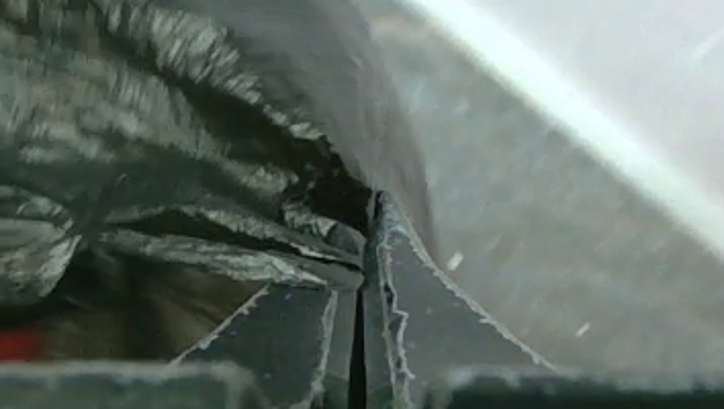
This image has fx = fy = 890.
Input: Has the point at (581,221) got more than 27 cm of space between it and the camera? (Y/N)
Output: Y
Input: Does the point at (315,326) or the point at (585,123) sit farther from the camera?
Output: point at (585,123)
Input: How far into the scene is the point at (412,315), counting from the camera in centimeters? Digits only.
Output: 9.3
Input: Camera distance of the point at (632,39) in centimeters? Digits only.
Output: 62.2
